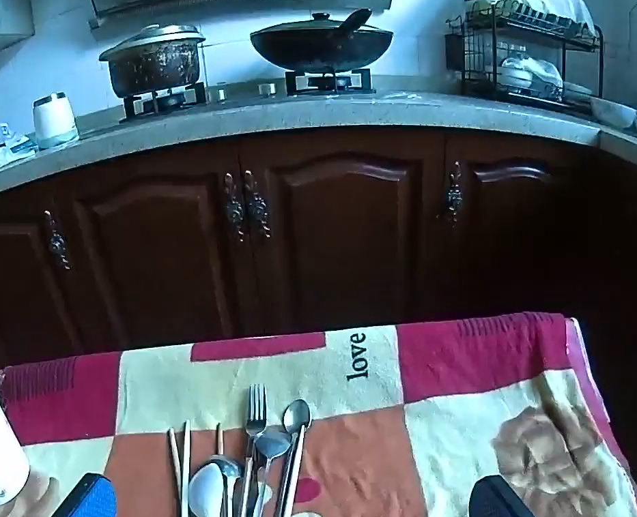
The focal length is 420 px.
Looking through the camera, the surface at x=75, y=482 is about 14.1 inches away.
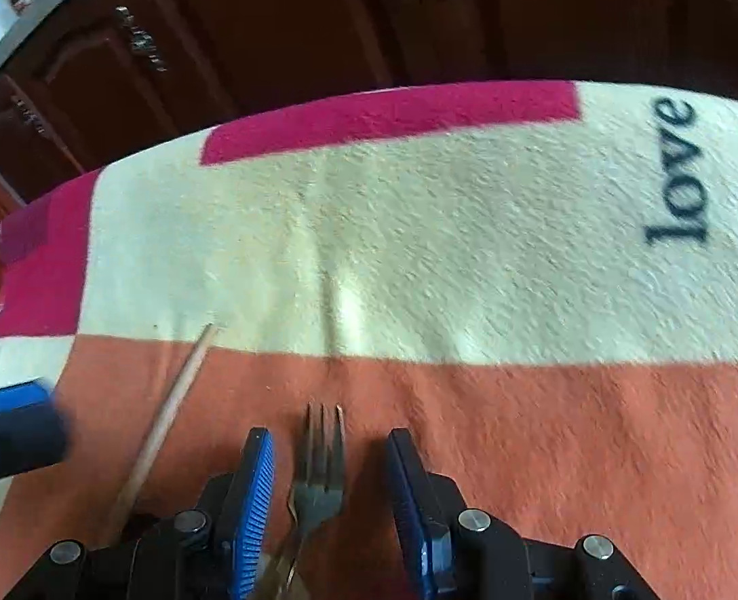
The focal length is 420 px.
Looking through the camera, the surface at x=100, y=8 is about 17.4 inches away.
